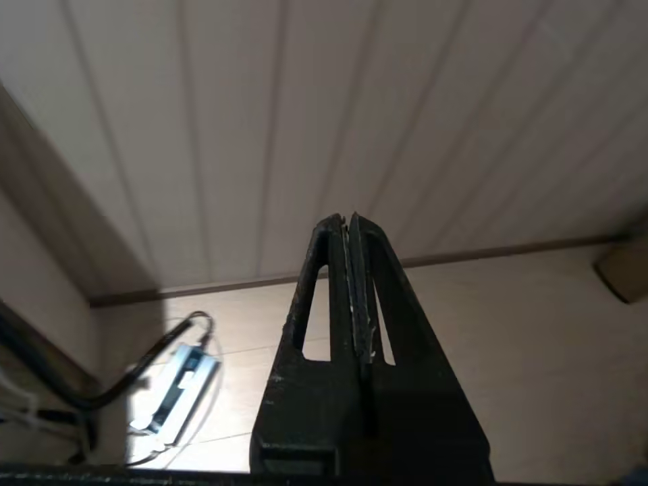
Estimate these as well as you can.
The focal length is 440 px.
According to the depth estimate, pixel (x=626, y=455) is 1009 mm from the camera.
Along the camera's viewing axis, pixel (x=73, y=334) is 788 mm out.
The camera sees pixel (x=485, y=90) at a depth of 624 mm.
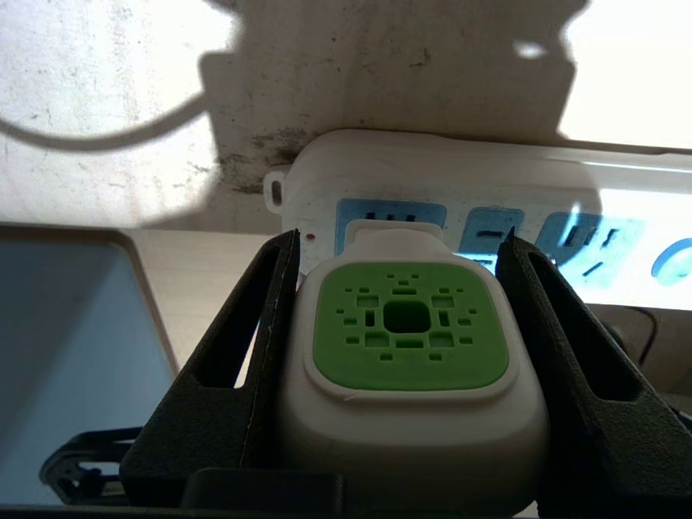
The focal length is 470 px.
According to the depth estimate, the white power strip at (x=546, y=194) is 138 mm from the camera.
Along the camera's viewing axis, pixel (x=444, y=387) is 74 mm out.
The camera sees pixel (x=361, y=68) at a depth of 143 mm.
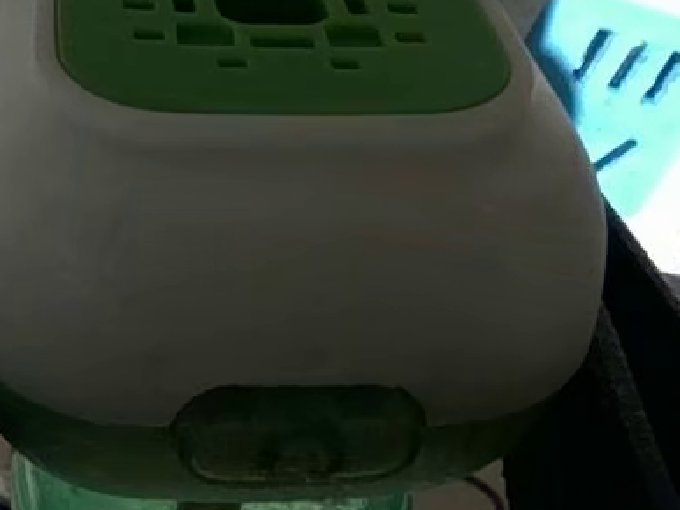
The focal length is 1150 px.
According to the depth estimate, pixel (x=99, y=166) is 83 mm from the camera.
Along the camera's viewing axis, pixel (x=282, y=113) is 87 mm out.
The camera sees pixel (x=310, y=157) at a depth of 86 mm.
